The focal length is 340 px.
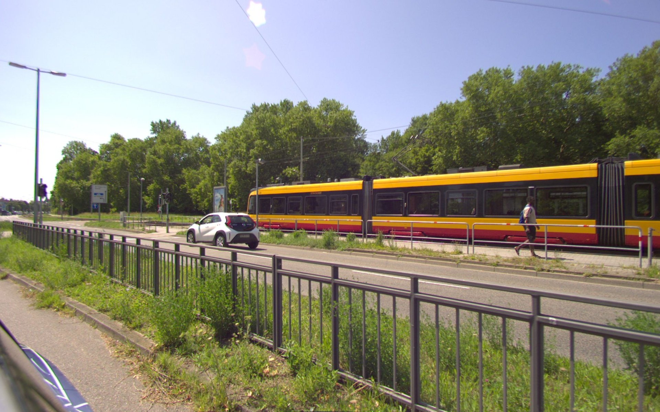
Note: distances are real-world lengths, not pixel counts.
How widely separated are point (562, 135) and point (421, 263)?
4796 centimetres

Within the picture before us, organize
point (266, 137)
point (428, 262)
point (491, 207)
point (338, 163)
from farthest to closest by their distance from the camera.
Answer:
point (266, 137)
point (338, 163)
point (491, 207)
point (428, 262)

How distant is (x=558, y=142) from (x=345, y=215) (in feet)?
160

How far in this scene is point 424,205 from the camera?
20.4 meters

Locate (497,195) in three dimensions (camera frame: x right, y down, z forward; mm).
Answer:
(8789, -447, 17504)

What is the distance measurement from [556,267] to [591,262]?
1588 millimetres

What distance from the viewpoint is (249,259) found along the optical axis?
37.6 ft

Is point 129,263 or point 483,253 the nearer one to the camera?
point 129,263

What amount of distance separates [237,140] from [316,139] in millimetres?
16391

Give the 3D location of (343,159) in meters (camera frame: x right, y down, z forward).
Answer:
(3.46, -8.39, 64.93)

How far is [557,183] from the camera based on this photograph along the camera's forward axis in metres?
13.8

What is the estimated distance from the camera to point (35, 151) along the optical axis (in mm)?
17594

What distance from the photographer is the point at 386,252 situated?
11.9 metres

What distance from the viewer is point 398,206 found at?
70.3 ft

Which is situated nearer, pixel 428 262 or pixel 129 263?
pixel 129 263

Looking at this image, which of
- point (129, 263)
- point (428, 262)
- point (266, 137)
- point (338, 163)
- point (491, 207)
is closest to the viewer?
point (129, 263)

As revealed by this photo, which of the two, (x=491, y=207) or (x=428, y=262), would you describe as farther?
(x=491, y=207)

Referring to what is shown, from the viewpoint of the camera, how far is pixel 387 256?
11.6m

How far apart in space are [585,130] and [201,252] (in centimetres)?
5222

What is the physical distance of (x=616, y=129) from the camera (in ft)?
143

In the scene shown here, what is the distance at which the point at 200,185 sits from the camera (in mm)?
77321

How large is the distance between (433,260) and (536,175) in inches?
283

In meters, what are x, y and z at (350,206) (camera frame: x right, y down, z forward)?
(1.57, 0.07, 20.82)
